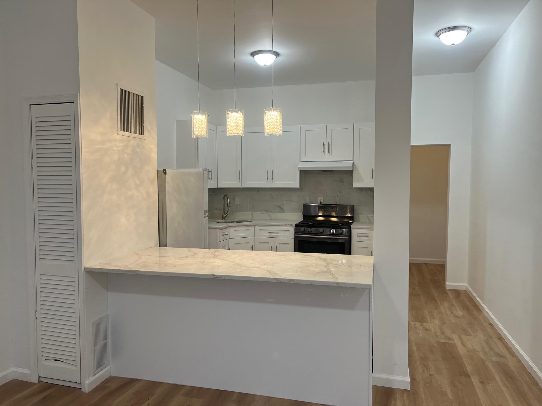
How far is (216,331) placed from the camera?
2.73 meters

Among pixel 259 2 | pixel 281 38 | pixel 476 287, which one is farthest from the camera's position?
pixel 476 287

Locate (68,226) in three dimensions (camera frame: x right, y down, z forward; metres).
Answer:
(-1.38, 0.16, 2.69)

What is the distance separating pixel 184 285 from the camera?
9.07ft

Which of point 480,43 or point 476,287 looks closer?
point 480,43

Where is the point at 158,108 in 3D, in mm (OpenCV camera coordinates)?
(-1282, -1083, 4504)

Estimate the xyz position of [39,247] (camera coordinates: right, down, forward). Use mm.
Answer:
(-1630, 316, 2777)

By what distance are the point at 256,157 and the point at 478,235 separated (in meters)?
2.99

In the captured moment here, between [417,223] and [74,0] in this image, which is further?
[417,223]

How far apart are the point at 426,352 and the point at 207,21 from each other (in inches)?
134

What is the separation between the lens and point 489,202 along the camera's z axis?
14.0ft

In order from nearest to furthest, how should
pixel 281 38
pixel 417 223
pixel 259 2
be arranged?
pixel 259 2 → pixel 281 38 → pixel 417 223

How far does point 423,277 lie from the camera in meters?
6.06

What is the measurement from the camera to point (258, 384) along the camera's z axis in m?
2.67

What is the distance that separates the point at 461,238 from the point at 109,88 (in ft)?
15.2

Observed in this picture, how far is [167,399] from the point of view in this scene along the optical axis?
2621 millimetres

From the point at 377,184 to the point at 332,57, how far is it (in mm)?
2282

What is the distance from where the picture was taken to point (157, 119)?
4.48 metres

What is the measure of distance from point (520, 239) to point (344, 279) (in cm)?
196

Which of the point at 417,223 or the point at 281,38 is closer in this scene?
the point at 281,38

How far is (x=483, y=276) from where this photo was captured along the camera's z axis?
4477mm

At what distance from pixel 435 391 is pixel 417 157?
204 inches

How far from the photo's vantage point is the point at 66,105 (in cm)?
263
